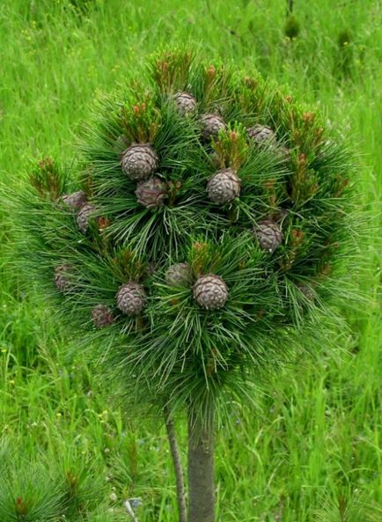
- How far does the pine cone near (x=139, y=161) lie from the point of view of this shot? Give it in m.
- About 2.05 m
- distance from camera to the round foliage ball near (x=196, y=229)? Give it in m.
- About 2.10 m
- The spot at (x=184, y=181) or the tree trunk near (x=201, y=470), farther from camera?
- The tree trunk near (x=201, y=470)
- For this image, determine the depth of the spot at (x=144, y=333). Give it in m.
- About 2.15 m
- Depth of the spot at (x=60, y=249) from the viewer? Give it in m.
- About 2.23 m
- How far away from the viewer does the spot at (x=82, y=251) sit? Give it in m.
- About 2.21 m
